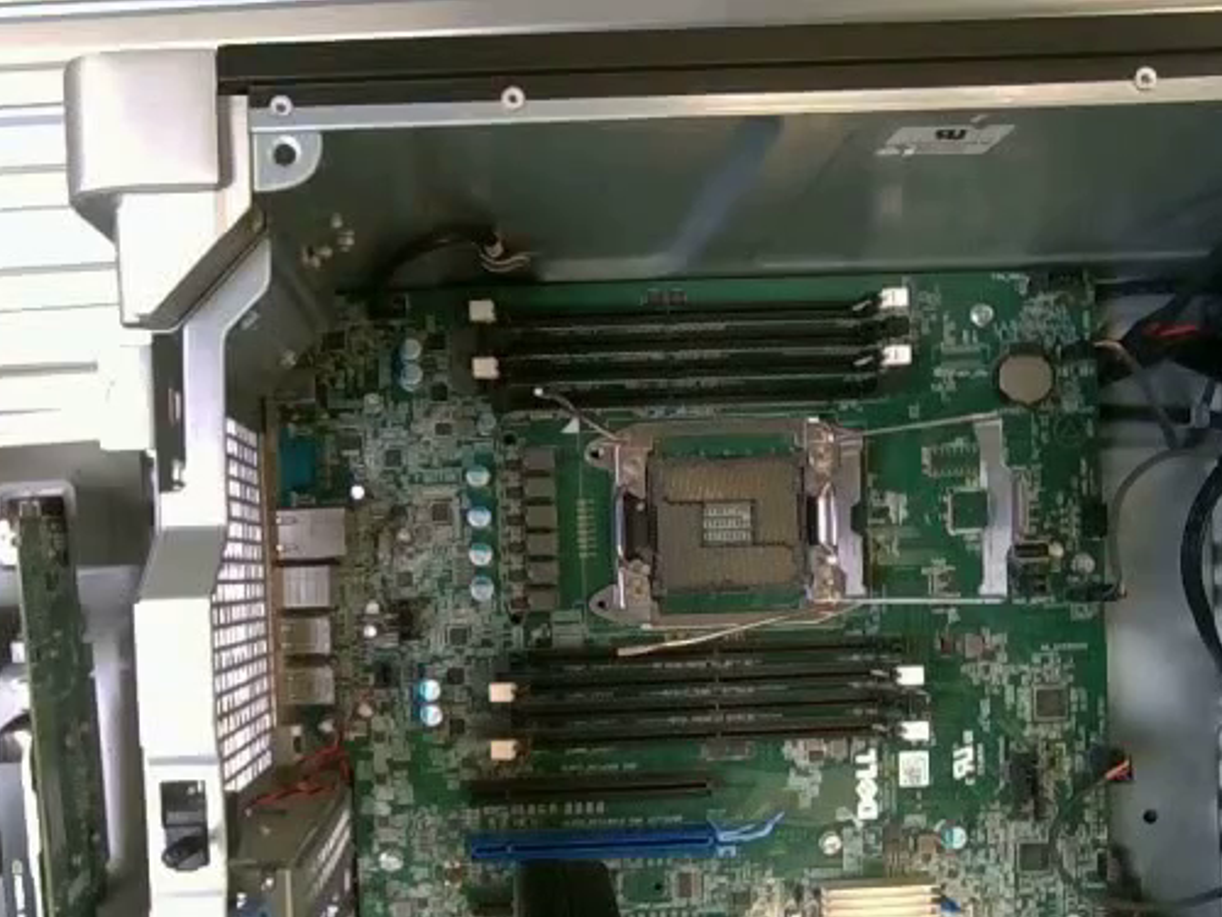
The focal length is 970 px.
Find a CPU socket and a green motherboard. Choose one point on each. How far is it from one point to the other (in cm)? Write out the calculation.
CPU socket: at (731, 529), depth ~ 35.6 cm
Green motherboard: at (717, 590), depth ~ 35.7 cm
Gap across the image ~ 2.3 cm
Depth gap = 35.7 - 35.6 = 0.1 cm
Distance = sqrt(gap across the image**2 + depth gap**2) = sqrt(2.3**2 + 0.1**2) = 2.3 cm
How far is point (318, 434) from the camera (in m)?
0.358
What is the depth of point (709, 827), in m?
0.356
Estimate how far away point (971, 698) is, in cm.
35.7
